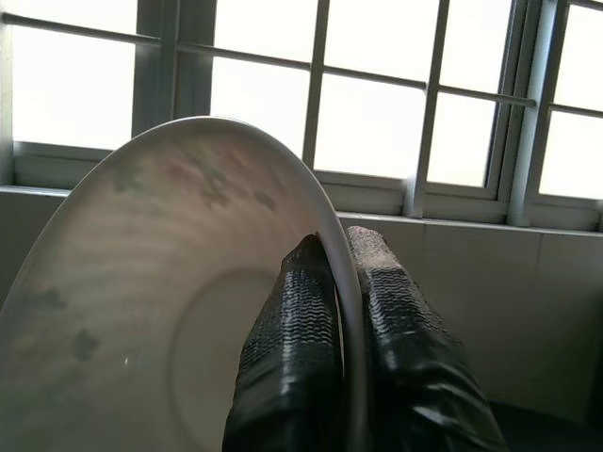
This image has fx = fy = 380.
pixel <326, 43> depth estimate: 0.534 m
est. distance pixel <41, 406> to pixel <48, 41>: 0.513 m
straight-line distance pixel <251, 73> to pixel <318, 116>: 0.113 m
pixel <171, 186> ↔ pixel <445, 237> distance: 0.478 m
